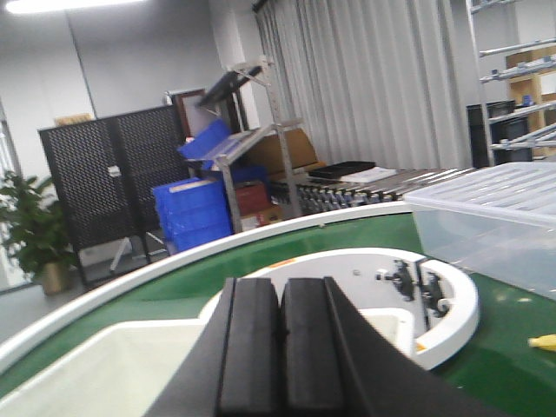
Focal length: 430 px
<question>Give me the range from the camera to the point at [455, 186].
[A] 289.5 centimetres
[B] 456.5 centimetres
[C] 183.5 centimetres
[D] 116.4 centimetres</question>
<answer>D</answer>
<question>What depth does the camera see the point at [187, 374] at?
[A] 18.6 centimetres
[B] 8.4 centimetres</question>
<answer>B</answer>
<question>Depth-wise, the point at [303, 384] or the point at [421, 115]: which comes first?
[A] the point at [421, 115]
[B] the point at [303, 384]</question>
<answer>B</answer>
